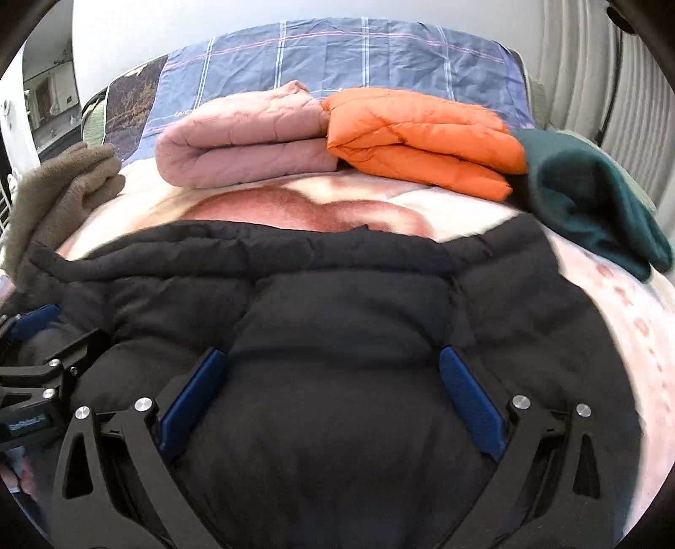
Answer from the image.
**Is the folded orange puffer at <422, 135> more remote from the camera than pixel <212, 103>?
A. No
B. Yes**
A.

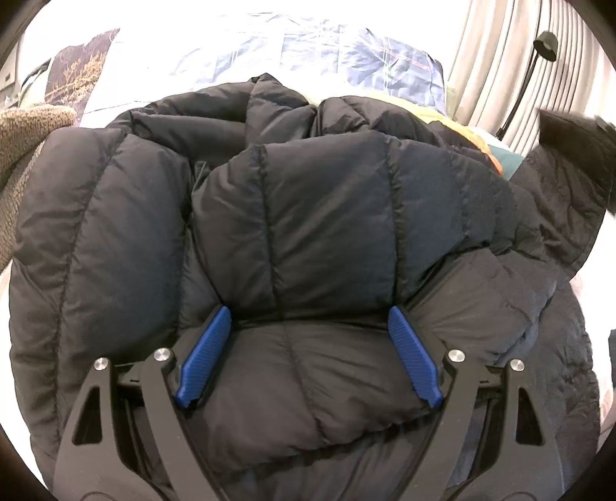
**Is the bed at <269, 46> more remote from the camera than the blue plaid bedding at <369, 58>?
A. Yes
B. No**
B.

